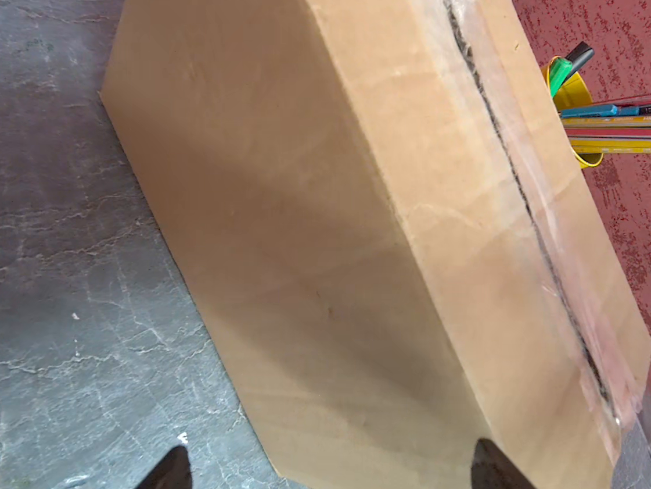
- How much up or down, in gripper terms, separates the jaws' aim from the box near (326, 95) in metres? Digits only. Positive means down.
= -0.074
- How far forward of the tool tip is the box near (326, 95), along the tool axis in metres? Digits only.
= 0.040
